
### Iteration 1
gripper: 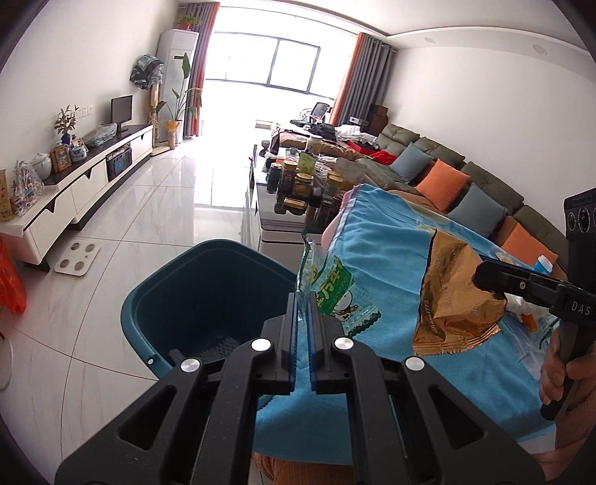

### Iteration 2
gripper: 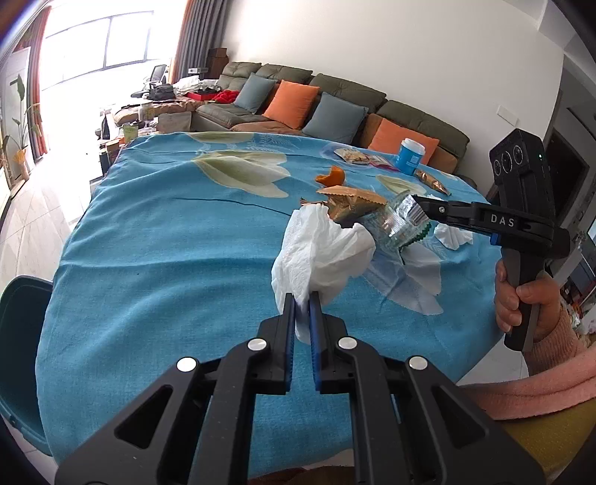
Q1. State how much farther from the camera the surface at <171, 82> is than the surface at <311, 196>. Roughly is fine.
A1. 211 cm

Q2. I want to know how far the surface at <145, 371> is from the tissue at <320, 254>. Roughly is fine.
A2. 13 cm

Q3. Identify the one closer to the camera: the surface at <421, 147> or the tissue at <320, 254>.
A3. the tissue at <320, 254>

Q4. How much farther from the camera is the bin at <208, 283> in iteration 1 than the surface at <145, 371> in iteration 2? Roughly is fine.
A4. 22 cm

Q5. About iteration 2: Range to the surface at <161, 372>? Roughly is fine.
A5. 10 cm

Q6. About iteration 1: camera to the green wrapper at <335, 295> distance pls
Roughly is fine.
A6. 13 cm

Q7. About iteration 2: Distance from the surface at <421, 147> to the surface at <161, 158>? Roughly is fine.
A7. 52 cm

